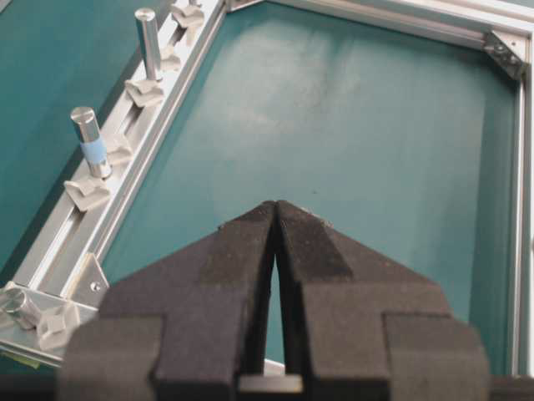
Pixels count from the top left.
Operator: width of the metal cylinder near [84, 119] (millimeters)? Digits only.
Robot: 12
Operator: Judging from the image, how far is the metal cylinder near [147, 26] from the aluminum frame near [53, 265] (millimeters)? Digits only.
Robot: 150
